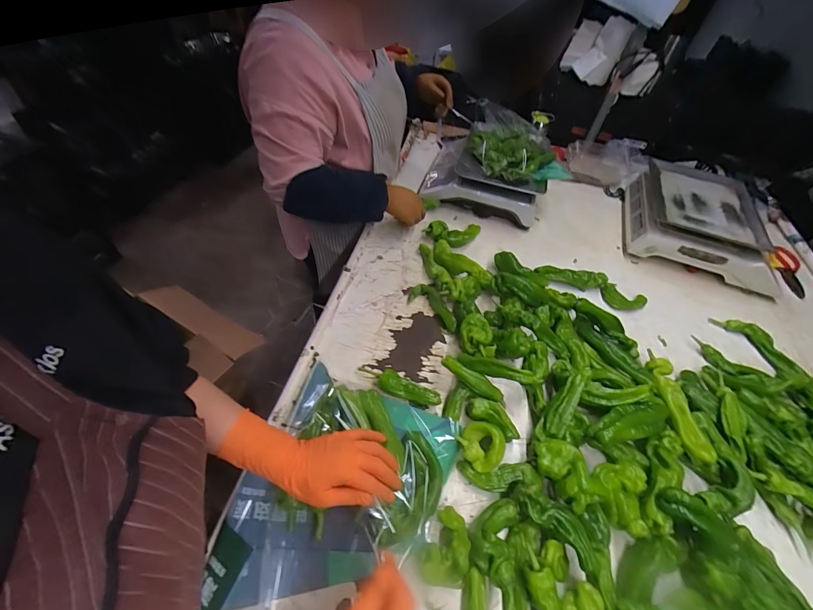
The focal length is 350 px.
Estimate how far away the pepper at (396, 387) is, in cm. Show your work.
Endpoints: (361, 367), (437, 405)
Actual size: about 14.6 cm
Size in pixels = sqrt((437 - 361)^2 + (405 - 367)^2) = 85 px
Distance from the camera = focal length * actual size / size in pixels = 350 * 14.6 / 85 = 60.1 cm
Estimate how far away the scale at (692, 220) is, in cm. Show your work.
Endpoints: (622, 200), (772, 244)
Actual size: about 42.6 cm
Size in pixels = sqrt((772 - 622)^2 + (244 - 200)^2) = 156 px
Distance from the camera = focal length * actual size / size in pixels = 350 * 42.6 / 156 = 95.6 cm
